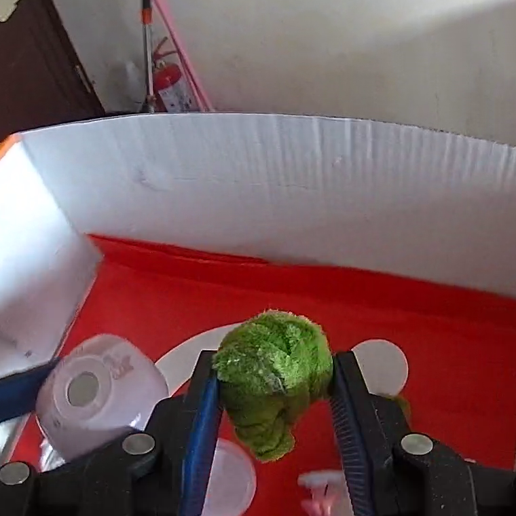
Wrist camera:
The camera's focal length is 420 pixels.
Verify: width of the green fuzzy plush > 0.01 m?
Yes

